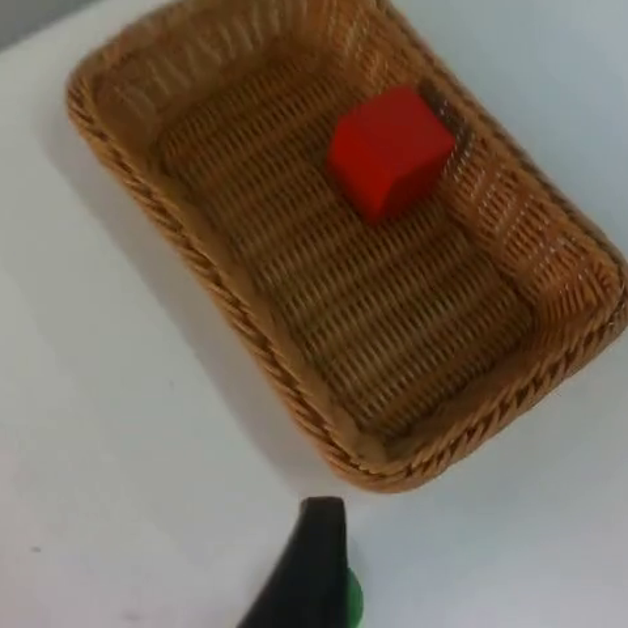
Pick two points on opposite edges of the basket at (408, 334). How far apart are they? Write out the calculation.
Actual size ≈ 18.7 cm
Edges: (216, 302), (479, 106)
Size in the image = √((479 − 216)² + (302 − 106)²) = 328 px
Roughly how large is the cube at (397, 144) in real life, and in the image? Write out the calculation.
Actual size ≈ 6.9 cm
Edges: (343, 190), (433, 115)
Size in the image = √((433 − 343)² + (190 − 115)²) = 117 px
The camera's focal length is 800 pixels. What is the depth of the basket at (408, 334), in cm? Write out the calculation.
Distance from the camera = focal length × actual size ÷ size in the image = 800 × 18.7 ÷ 328 = 45.6 cm
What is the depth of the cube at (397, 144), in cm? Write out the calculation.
Distance from the camera = focal length × actual size ÷ size in the image = 800 × 6.9 ÷ 117 = 47.2 cm
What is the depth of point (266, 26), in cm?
50.6
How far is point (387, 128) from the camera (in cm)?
44.0
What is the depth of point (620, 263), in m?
0.423
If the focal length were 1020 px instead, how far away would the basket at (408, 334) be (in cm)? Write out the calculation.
Distance from the camera = focal length × actual size ÷ size in the image = 1020 × 18.7 ÷ 328 = 58.2 cm
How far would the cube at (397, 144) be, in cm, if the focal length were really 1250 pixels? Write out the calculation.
Distance from the camera = focal length × actual size ÷ size in the image = 1250 × 6.9 ÷ 117 = 73.7 cm
